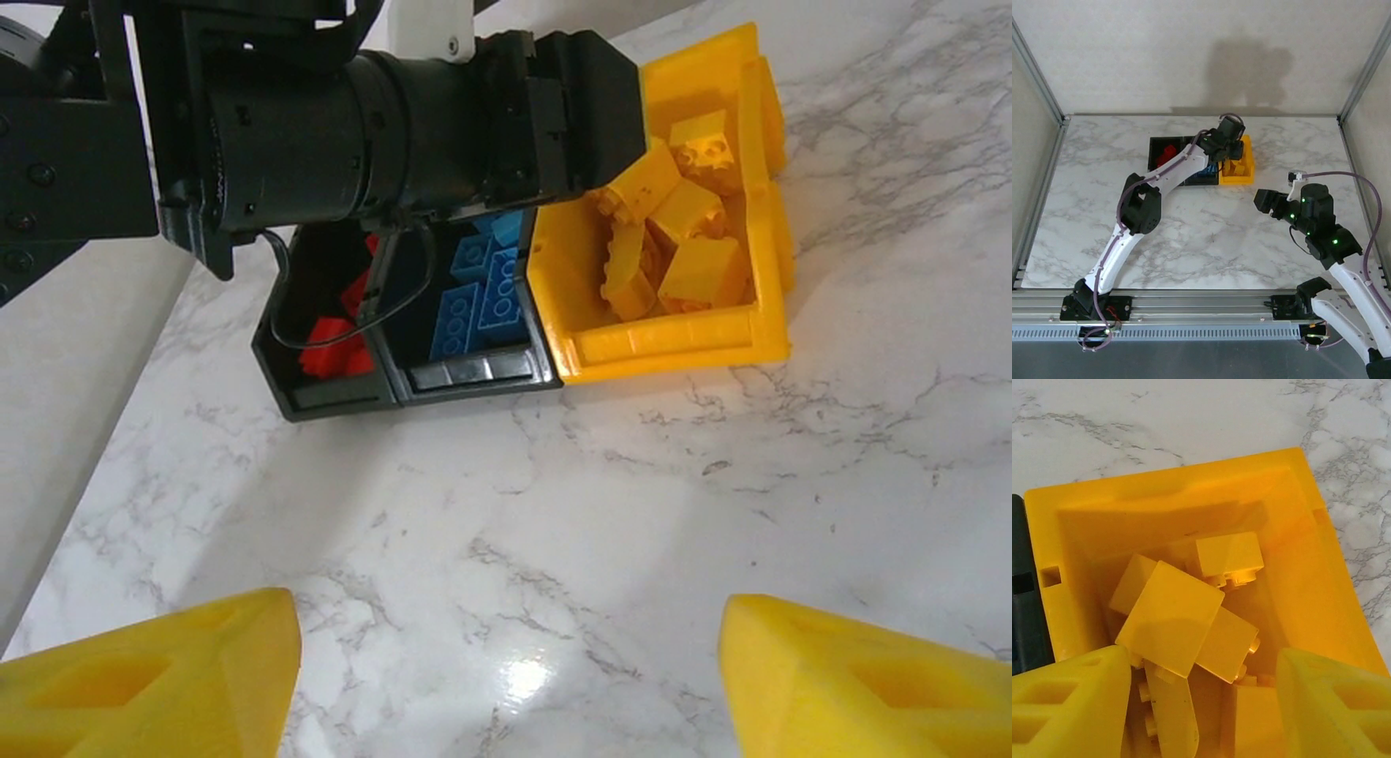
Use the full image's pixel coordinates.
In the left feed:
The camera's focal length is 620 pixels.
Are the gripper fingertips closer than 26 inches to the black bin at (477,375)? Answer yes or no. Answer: Yes
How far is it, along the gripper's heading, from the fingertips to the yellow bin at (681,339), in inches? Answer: 8.8 inches
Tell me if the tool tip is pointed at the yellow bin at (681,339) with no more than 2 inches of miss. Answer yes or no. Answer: No
